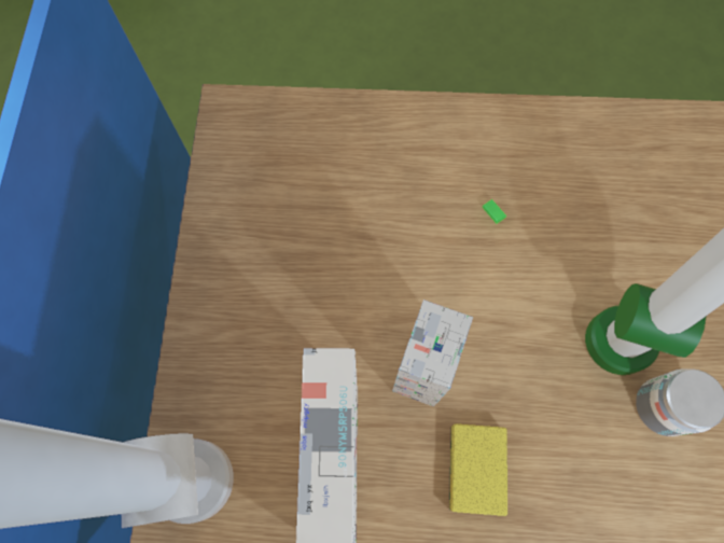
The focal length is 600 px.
I want the one farther from the camera, the block at pixel [493, 211] or the box at pixel [432, 353]. Tell me briefly. The block is deeper.
I want the one farther from the camera, the sponge at pixel [478, 470] or the surface at [719, 256]. Tell me briefly. The sponge at pixel [478, 470] is deeper.
I want the one farther from the camera, the jar at pixel [681, 403] or the surface at [128, 53]. Tell me briefly. The surface at [128, 53] is deeper.
